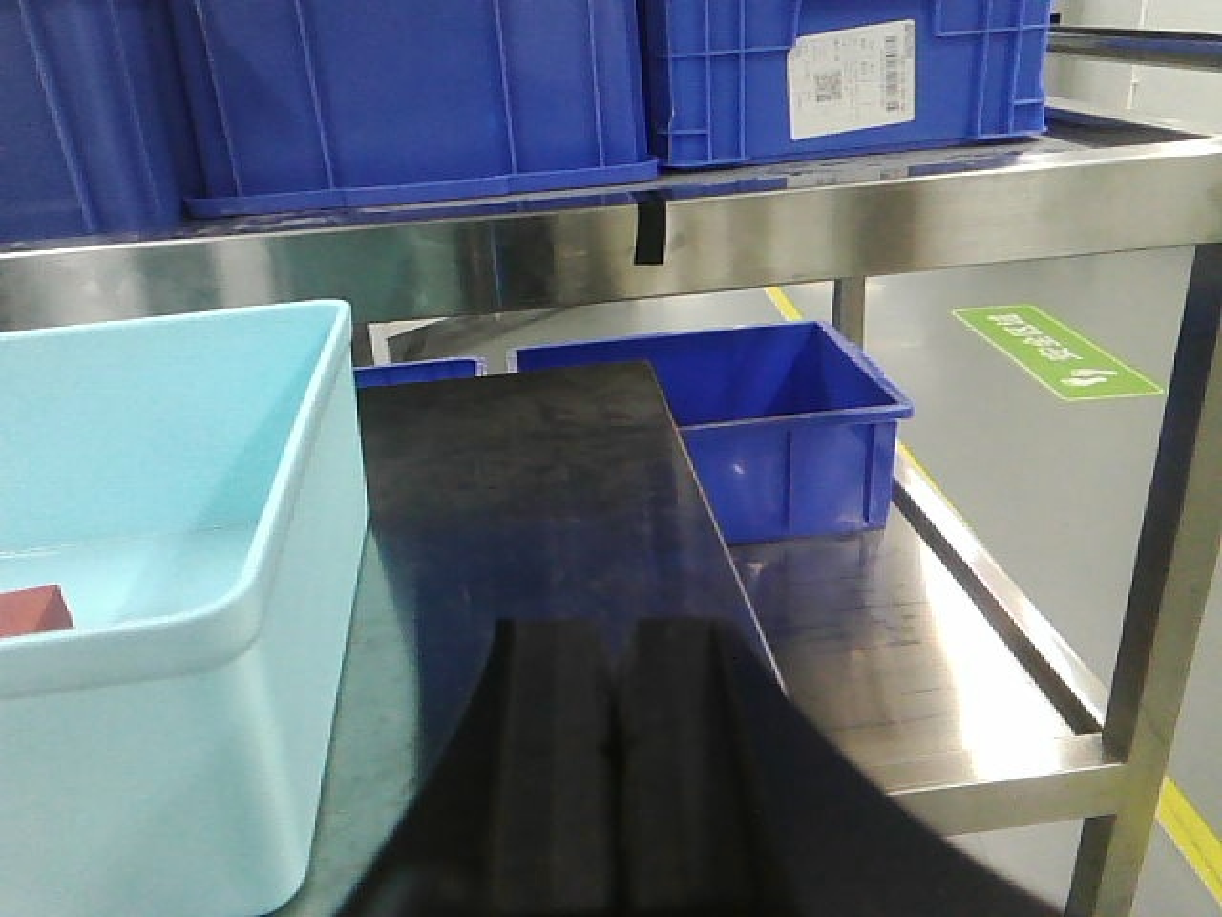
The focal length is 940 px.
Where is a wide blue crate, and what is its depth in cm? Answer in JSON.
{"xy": [753, 81], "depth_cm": 74.0}
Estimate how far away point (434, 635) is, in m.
0.359
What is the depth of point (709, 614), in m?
0.358
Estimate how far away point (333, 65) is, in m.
0.691
